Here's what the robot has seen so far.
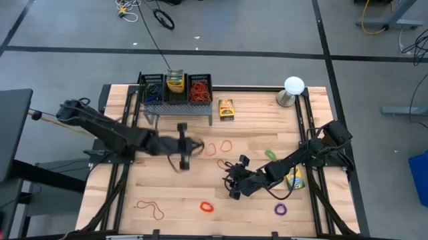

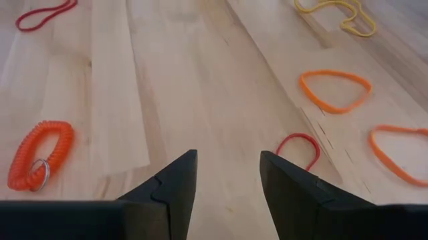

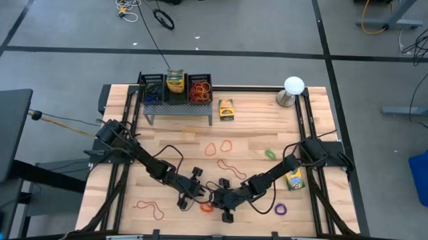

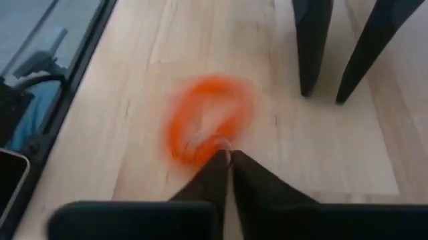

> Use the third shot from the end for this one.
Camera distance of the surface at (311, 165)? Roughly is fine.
17 cm
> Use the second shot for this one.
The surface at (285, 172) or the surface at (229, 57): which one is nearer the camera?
the surface at (285, 172)
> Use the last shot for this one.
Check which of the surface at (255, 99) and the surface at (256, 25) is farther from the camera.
the surface at (256, 25)
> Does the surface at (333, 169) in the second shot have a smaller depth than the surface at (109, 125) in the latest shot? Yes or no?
no
